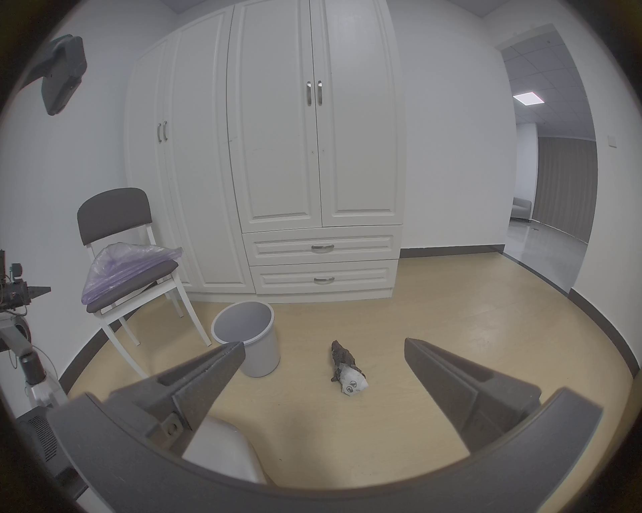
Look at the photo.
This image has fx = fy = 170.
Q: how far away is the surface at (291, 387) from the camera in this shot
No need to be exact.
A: 54 cm
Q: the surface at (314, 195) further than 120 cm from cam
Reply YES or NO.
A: NO
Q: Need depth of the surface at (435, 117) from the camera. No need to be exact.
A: 98 cm
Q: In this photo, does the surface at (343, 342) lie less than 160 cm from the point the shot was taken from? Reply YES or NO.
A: YES
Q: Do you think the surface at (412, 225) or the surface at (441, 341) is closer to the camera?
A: The surface at (441, 341)
